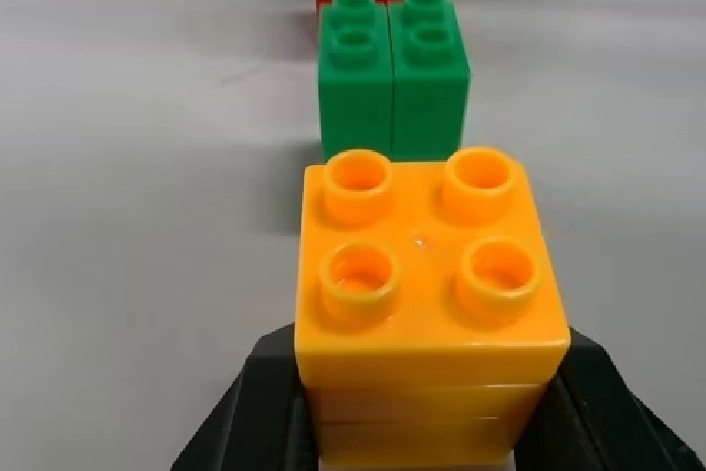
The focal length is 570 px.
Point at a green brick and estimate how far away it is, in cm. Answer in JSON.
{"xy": [430, 55], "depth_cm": 12.2}
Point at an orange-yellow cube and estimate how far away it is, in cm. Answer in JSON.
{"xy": [426, 279], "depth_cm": 7.2}
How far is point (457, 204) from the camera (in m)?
0.076
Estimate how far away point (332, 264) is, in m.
0.070
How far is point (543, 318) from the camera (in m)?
0.069
